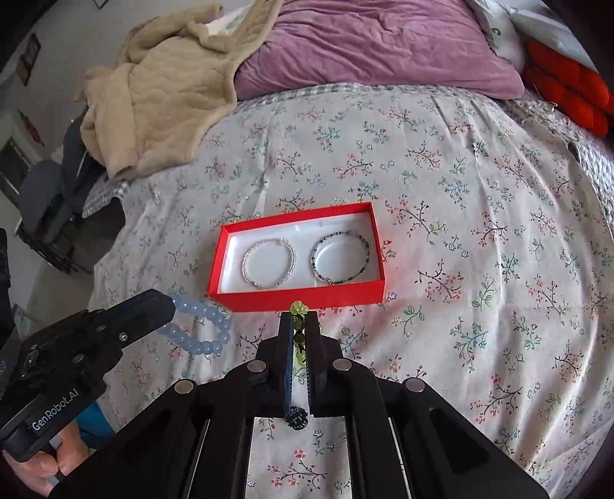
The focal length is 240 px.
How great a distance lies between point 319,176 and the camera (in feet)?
1.139

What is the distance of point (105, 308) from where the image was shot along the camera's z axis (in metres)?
0.377

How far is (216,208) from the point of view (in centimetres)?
37.4

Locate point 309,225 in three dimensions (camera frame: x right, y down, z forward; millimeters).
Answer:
(11, -38, 266)

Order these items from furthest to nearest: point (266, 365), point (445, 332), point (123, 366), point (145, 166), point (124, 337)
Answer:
point (145, 166), point (123, 366), point (445, 332), point (124, 337), point (266, 365)

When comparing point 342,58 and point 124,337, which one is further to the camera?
point 342,58

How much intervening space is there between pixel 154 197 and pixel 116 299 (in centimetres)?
28.1

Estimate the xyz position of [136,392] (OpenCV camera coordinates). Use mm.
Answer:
(-248, 201, 250)

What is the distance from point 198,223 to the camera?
0.375 meters

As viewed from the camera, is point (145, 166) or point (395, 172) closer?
point (395, 172)

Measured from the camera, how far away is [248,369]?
75 millimetres

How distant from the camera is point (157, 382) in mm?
252

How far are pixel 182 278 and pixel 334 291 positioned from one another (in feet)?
0.785

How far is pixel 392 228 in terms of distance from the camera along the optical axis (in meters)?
0.273

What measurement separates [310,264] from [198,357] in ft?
0.598

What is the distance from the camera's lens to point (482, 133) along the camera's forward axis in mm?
260

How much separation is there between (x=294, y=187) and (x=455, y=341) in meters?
0.301

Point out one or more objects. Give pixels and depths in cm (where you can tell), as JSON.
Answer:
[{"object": "purple pillow", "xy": [379, 46]}, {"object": "pale blue bead bracelet", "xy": [203, 327]}, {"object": "green bead bracelet", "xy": [297, 334]}, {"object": "beige blanket", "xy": [161, 91], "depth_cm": 53.3}, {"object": "dark multicoloured bracelet", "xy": [341, 257]}, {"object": "white bead bracelet", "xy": [269, 267]}]
